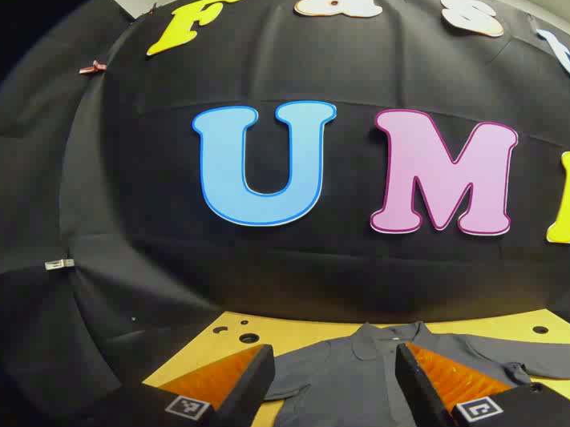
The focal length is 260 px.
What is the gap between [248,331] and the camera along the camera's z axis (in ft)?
2.062

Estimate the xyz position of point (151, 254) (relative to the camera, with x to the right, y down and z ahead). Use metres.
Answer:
(-0.408, 0.127, 0.695)

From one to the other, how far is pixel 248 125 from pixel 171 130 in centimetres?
21.9

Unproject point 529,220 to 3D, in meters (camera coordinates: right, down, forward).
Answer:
(0.622, 0.005, 0.439)

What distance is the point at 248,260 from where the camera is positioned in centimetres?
64.2

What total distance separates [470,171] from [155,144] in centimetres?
78.9

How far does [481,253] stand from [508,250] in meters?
0.092

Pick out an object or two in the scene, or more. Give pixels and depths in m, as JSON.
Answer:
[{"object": "yellow table", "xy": [225, 340], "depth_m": 0.574}, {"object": "dark grey long-sleeved collared shirt", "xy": [345, 411], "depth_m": 0.310}]

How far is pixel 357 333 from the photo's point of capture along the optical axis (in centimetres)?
59.4

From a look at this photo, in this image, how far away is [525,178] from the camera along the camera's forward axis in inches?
16.66

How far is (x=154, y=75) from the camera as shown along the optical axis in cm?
58.2

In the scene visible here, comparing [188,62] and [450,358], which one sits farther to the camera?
[188,62]

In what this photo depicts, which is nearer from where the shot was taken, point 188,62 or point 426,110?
point 426,110

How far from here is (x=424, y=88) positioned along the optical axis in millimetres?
458

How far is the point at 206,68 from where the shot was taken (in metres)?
0.550

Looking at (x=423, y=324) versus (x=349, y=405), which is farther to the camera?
(x=423, y=324)

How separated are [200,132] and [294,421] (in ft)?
2.294

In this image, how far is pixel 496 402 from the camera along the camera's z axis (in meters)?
0.043
